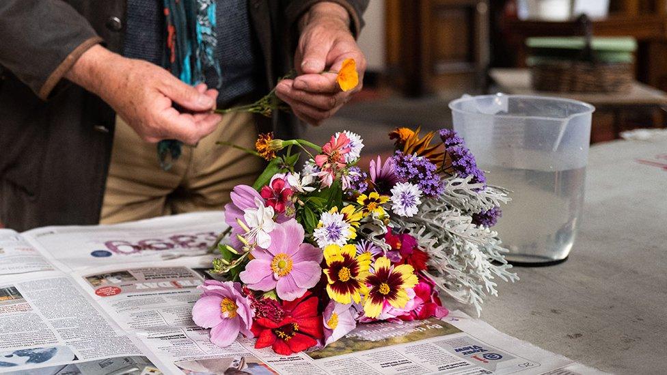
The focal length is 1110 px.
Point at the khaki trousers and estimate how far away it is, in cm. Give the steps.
Pixel: (183, 177)
Edges: (105, 193), (261, 159)
Apparent size = √((261 − 105)² + (193 − 159)²) = 160 px
True size ≈ 25.1 cm
Depth = focal length × true size / apparent size = 1110 × 25.1 / 160 = 174.1 cm
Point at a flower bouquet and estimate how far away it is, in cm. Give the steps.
Pixel: (351, 240)
Edges: (201, 286), (504, 193)
Apparent size = √((504 − 201)² + (286 − 193)²) = 317 px
True size ≈ 32.6 cm
Depth = focal length × true size / apparent size = 1110 × 32.6 / 317 = 114.2 cm
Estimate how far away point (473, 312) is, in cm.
120.0
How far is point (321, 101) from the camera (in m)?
1.458
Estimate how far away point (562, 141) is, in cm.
127.9
